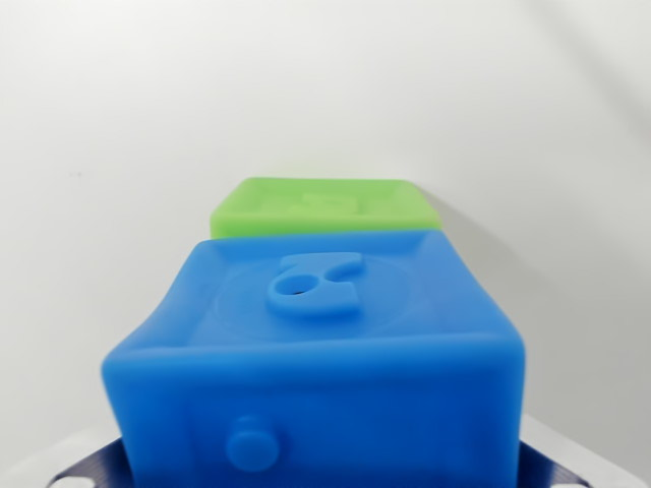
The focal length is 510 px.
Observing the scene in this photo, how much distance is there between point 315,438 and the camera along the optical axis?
76mm

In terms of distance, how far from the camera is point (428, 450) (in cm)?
7.8

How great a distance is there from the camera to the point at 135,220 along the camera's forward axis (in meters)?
0.167

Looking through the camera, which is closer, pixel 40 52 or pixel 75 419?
pixel 40 52

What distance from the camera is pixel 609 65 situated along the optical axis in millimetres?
154

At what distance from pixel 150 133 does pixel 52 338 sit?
80 mm

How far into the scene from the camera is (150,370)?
0.234 feet

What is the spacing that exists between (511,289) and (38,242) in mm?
157

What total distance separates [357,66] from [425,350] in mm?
107

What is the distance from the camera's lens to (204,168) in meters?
0.162

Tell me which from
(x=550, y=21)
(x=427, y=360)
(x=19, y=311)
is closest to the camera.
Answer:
(x=427, y=360)

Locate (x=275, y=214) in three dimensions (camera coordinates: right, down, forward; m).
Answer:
(-0.013, -0.007, 0.120)

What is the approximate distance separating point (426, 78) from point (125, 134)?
9.3cm

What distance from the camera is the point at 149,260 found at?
0.171 m

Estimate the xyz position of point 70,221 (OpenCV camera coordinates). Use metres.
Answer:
(-0.084, -0.008, 0.167)

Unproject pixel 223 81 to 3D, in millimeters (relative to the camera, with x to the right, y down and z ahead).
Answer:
(-33, -49, 155)

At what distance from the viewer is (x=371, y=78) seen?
15.5 cm

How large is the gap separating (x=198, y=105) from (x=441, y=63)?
7.4cm

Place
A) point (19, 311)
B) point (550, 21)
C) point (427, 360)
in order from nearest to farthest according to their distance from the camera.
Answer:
point (427, 360) < point (550, 21) < point (19, 311)

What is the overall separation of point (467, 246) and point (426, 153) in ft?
0.111

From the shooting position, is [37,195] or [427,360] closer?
[427,360]

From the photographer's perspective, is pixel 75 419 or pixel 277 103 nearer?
pixel 277 103

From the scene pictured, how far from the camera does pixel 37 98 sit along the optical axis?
0.157 m
